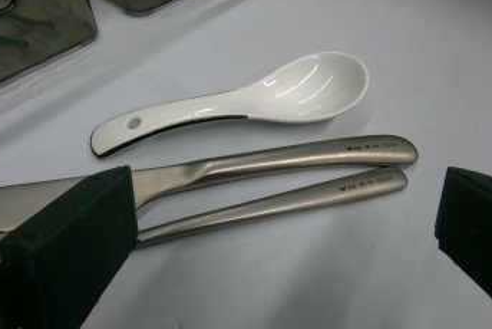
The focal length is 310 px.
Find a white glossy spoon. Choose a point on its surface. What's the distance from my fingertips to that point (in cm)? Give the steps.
Where the fingertips would meet: pixel (284, 177), depth ≈ 11.4 cm
White glossy spoon: pixel (314, 88), depth ≈ 16.1 cm
Forward = object depth - fingertip depth = 16.1 - 11.4 = 4.7 cm
Right of the fingertips ≈ 2.0 cm
Down from the fingertips ≈ -4.3 cm
Distance = sqrt(forward^2 + right^2 + down^2) = sqrt(4.7^2 + 2.0^2 + (-4.3)^2) = 6.7 cm
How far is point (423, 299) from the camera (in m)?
0.119
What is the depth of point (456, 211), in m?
0.077
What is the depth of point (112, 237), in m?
0.072
